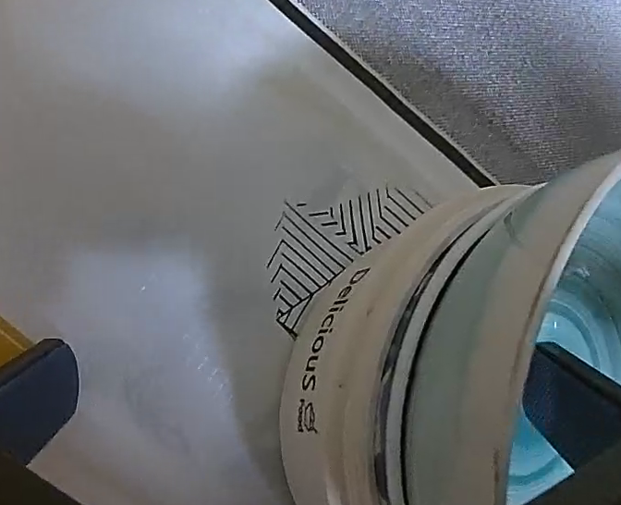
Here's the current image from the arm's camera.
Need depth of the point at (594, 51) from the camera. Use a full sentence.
From the viewpoint of this photo, the point at (594, 51) is 9.7 inches away.

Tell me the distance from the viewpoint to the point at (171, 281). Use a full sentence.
The camera sees the point at (171, 281) at a depth of 7.0 inches.

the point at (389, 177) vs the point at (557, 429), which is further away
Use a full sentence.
Of the point at (389, 177) and the point at (557, 429), the more remote from the camera is the point at (389, 177).

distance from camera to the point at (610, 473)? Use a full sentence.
Seen from the camera, the point at (610, 473) lies at a depth of 3.0 inches.

